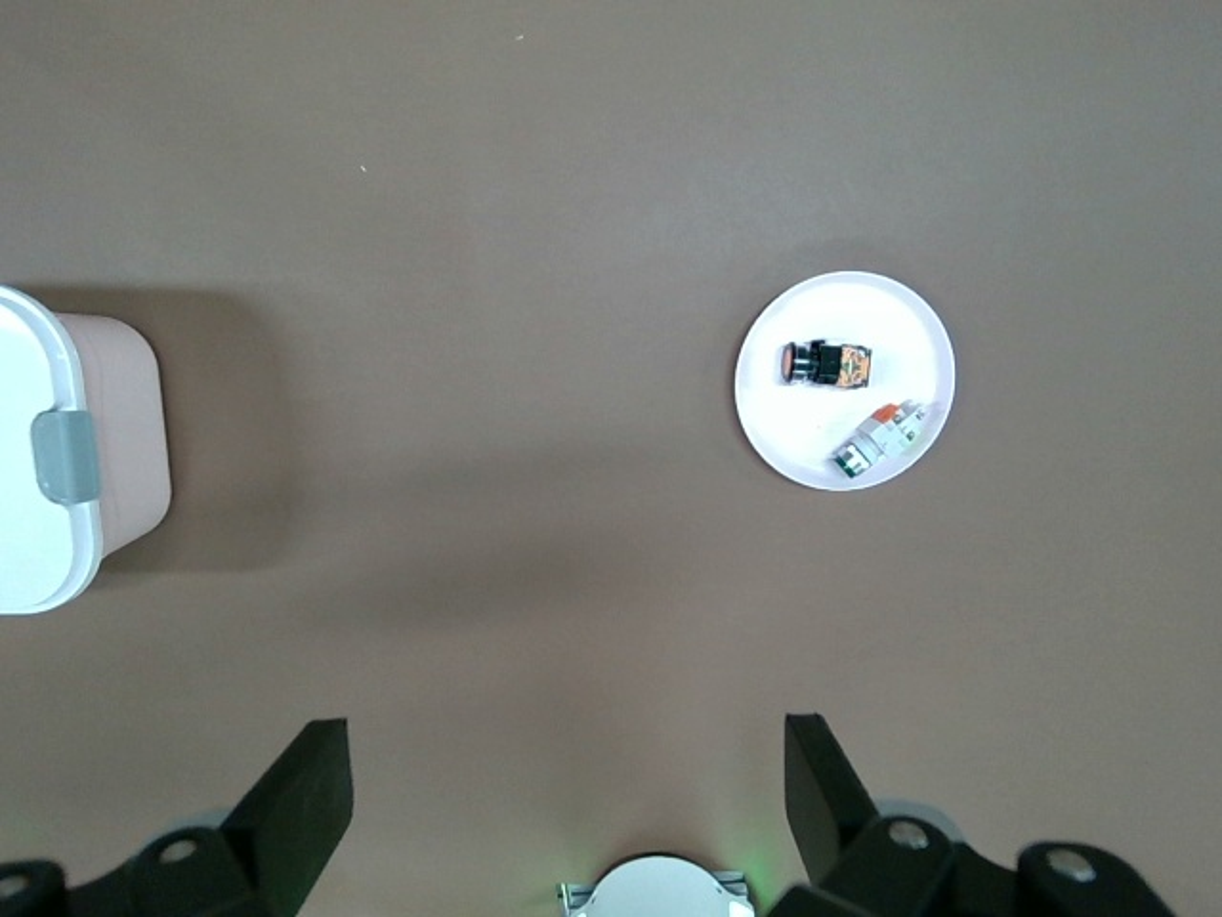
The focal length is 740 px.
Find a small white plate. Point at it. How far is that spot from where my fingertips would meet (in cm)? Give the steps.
Where the fingertips would meet: pixel (566, 730), depth ~ 16.4 cm
Small white plate: pixel (795, 425), depth ~ 64.3 cm
Ahead = object depth - fingertip depth = 64.3 - 16.4 = 47.9 cm
Right of the fingertips ~ 16.8 cm
Down from the fingertips ~ -9.2 cm
Straight-line distance = sqrt(ahead**2 + right**2 + down**2) = sqrt(47.9**2 + 16.8**2 + (-9.2)**2) = 51.6 cm
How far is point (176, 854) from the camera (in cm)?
10.2
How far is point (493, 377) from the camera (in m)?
0.648
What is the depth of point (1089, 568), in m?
0.664
